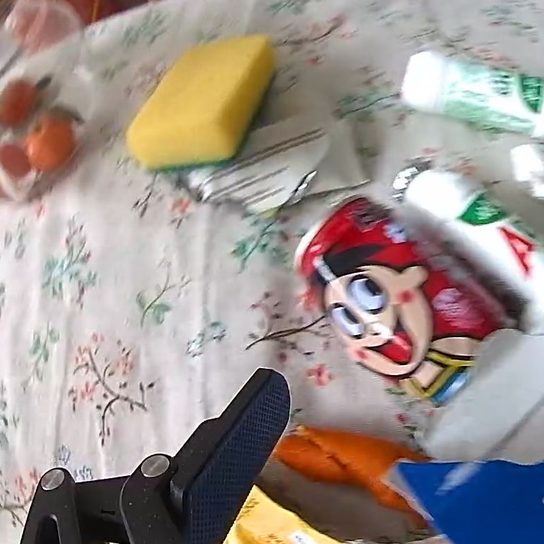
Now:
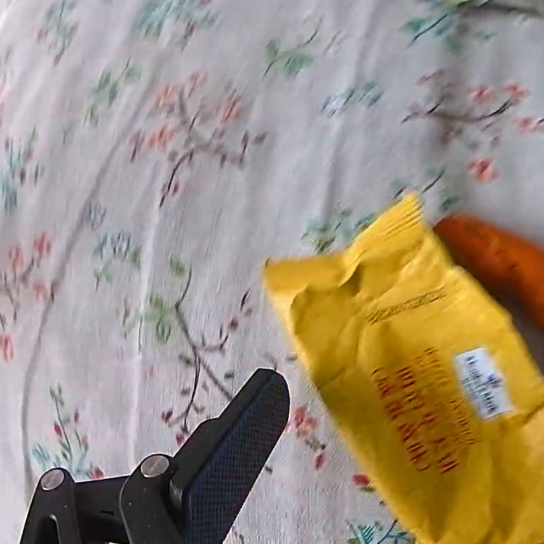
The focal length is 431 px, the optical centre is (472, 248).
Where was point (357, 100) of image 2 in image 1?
[210, 338]
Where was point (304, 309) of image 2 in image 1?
hidden
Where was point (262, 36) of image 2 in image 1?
[132, 288]
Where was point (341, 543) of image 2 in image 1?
out of view
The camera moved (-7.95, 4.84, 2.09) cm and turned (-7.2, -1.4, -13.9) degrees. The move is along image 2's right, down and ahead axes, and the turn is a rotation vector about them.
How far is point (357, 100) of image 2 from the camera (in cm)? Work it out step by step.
Same point in image 1: (210, 338)
Lens distortion: too large to triangulate
Depth ≈ 15.9 cm
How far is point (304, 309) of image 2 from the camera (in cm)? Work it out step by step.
Same point in image 1: hidden, so can't triangulate
Depth ≈ 12.1 cm
